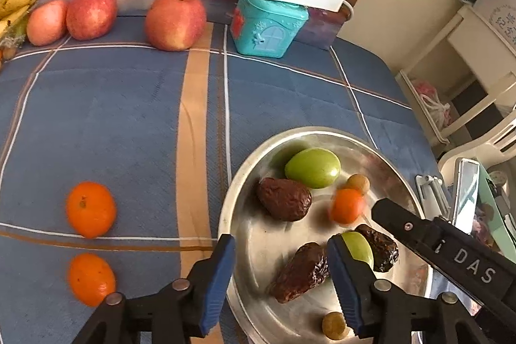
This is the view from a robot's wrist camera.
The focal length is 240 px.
How far should the jaws open to grab the wrinkled dark brown dried fruit near (286, 199)? Round it.
Answer:
4cm
Between the metal bowl and the green fruit near (316, 168), what's closest to the camera?
Answer:
the metal bowl
Report the depth value at the teal box. Round it.
Answer:
24cm
Could you work out the distance between the teal box near (265, 26) and the metal bowl near (288, 334)? Round it.
Answer:
31cm
Give me the range from the camera to the wrinkled dark brown dried fruit near (286, 199). Round it.
Answer:
18cm
